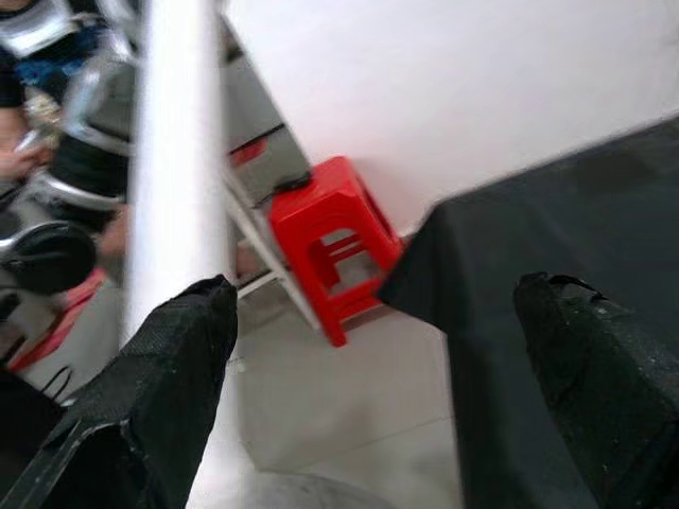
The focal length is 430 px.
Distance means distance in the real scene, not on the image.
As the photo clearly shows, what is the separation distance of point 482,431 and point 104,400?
0.20m

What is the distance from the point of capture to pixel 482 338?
10.28 inches

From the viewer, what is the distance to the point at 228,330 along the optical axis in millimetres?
93

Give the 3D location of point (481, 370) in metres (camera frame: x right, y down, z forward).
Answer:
(0.080, 0.069, 0.242)

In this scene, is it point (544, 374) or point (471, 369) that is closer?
point (544, 374)

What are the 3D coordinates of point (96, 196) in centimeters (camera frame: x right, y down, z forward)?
(-19.2, -4.2, 33.5)

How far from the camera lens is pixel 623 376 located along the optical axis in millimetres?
66

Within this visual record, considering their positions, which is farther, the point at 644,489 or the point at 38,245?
the point at 38,245

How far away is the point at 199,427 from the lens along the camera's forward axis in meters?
0.08

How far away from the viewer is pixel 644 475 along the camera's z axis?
0.208 feet

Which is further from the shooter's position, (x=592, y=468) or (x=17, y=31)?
(x=17, y=31)

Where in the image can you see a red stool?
[334, 234]

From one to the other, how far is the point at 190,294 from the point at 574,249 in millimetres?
278

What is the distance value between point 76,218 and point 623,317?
0.37 metres

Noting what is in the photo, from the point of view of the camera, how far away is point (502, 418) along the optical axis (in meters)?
0.21

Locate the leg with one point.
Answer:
[175, 148]

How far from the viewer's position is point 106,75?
1.003 ft

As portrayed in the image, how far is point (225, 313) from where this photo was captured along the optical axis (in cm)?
9.3

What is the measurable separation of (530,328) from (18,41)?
4.589ft
